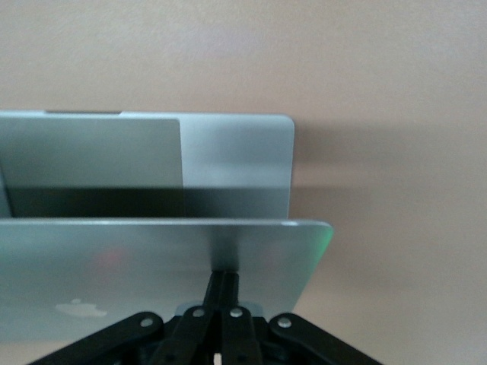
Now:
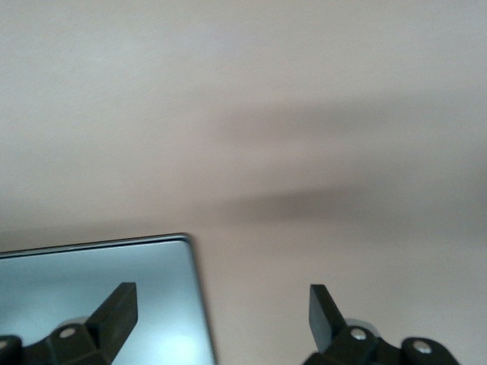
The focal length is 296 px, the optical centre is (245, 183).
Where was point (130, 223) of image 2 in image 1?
[210, 87]
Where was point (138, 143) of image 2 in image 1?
out of view
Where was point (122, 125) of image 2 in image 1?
out of view
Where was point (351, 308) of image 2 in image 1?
[462, 252]
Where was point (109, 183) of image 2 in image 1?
[194, 17]
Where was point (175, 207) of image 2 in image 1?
[280, 72]
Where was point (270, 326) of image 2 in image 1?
[358, 266]
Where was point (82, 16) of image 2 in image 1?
out of view
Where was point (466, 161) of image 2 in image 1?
out of view
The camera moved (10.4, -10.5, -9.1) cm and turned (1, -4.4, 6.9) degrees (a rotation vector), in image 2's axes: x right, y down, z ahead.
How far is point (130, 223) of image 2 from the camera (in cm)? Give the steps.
In image 1: (210, 87)
Lens distortion: small
With the camera's turn undone = (210, 87) rotated by (-1, 4.4, -6.9) degrees = (222, 97)
Disparity in y = 97 - 223 = -126 px
Pixels from centre = 97 - 183 = -86 px
Depth = (focal length * move down - pixels from centre * move ahead) / disparity = (296 * (-10.5) - (-86) * (-9.1)) / (-126) = (-3108 - 782.6) / (-126) = -3890.6 / (-126) = 30.9 cm
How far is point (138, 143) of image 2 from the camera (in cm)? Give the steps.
In image 1: out of view, so can't triangulate
Estimated depth: about 28.2 cm
